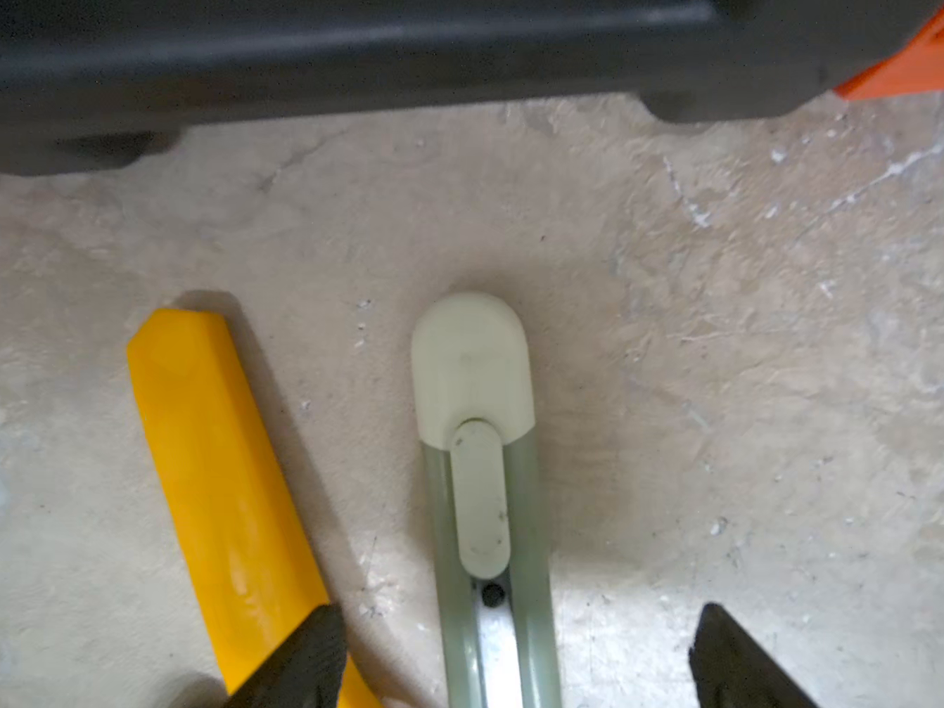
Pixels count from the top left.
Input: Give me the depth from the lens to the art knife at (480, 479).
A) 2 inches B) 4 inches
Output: B
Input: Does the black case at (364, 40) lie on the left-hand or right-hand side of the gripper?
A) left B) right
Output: A
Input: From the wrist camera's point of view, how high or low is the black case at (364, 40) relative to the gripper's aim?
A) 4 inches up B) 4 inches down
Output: A
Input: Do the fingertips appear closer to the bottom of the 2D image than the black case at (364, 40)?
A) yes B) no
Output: A
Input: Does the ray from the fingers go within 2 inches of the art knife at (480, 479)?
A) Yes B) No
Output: A
